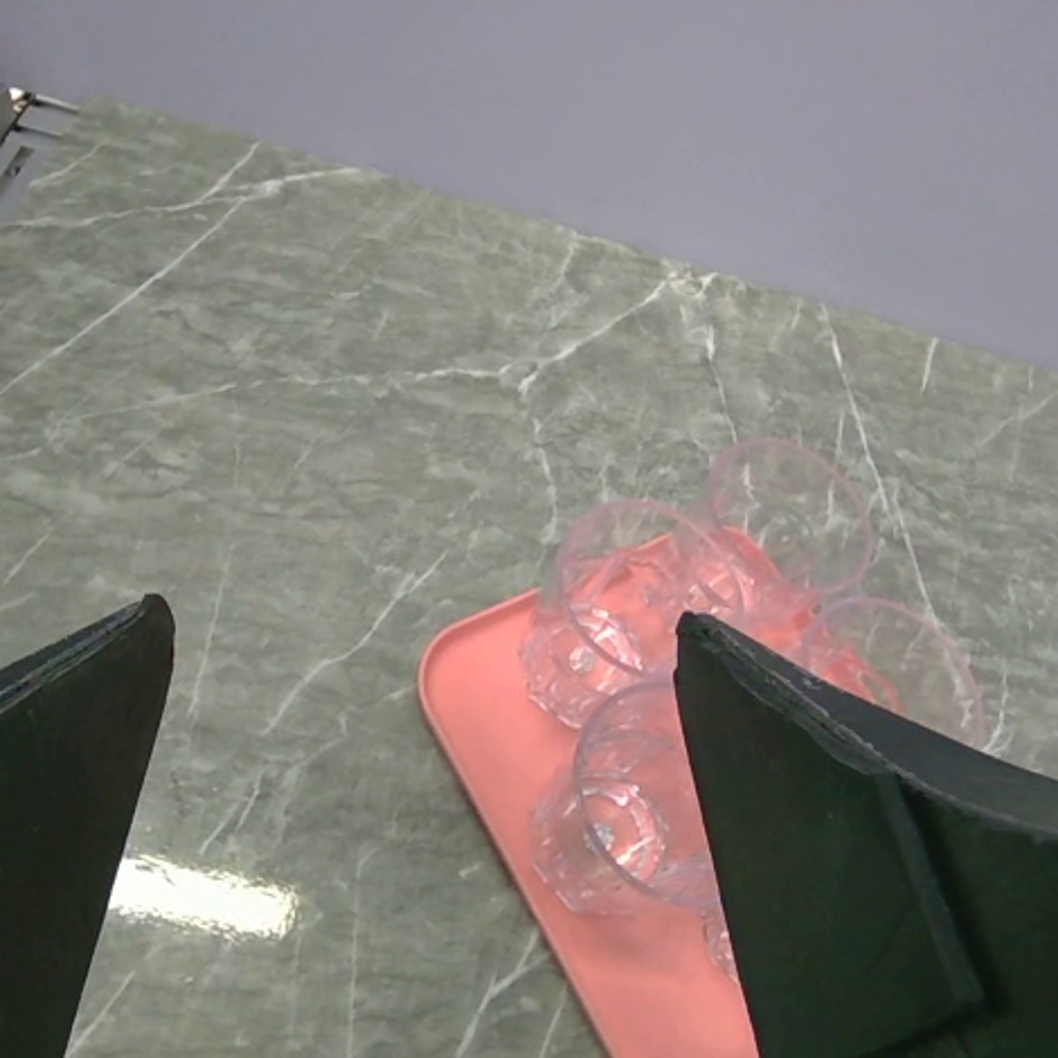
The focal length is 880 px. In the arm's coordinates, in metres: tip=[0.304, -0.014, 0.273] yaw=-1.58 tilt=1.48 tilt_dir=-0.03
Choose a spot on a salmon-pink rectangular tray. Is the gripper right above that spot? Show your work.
Salmon-pink rectangular tray: at (647, 980)
Going straight down, the gripper lands at: (292, 912)
Error right in the picture ≈ 0.152 m
Error up in the picture ≈ -0.020 m
Picture right, in the arm's axes = (cos(yaw), sin(yaw)) = (cos(-1.58), sin(-1.58)) = (-0.009, -1.000)
Picture up, in the arm's axes = (-sin(yaw), cos(yaw)) = (1.000, -0.009)
Move = error right × picture right + error up × picture up = 0.152 × (-0.009, -1.000) + (-0.020) × (1.000, -0.009) = (-0.021, -0.152) m
Target = tip + move = (0.304, -0.014) + (-0.021, -0.152) = (0.283, -0.166) m
Length of the move = √((-0.021)² + (-0.152)²) = 0.153 m
Lined up (within 0.02 m)? 0.153 ≥ 0.02, so no
